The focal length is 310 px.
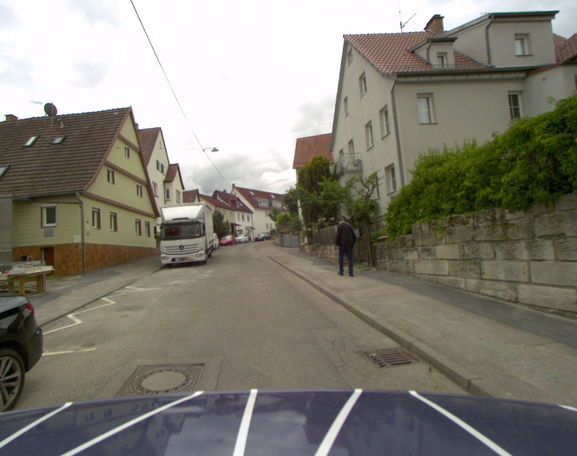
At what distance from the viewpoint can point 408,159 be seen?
44.9 feet

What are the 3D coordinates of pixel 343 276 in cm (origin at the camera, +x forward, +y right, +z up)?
(909, 152, -139)

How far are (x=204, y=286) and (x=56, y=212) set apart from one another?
1467 centimetres

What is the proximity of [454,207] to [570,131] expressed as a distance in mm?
2728

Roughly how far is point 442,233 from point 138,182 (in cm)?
2041

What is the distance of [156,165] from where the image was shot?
99.5 feet

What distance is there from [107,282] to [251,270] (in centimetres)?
606

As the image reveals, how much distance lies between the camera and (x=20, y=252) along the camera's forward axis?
1412cm

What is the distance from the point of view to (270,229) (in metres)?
70.4

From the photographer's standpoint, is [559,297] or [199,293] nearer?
[559,297]

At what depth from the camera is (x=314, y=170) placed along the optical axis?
18241 millimetres

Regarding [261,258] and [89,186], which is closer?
[89,186]

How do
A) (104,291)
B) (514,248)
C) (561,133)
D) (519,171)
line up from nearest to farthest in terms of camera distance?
(561,133) < (519,171) < (514,248) < (104,291)

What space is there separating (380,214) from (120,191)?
1551 cm

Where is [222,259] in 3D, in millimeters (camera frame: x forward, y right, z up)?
(19697, -4388, -2056)

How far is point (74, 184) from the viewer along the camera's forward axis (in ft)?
49.0

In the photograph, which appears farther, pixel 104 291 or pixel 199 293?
pixel 104 291

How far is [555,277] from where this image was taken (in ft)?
14.7

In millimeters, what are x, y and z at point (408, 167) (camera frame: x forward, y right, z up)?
(13678, 4925, 2522)

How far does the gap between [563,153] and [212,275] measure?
10959mm

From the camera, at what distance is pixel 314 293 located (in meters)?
8.29

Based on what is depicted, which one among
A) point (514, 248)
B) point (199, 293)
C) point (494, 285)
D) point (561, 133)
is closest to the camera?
point (561, 133)

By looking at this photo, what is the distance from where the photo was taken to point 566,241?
4.34 metres
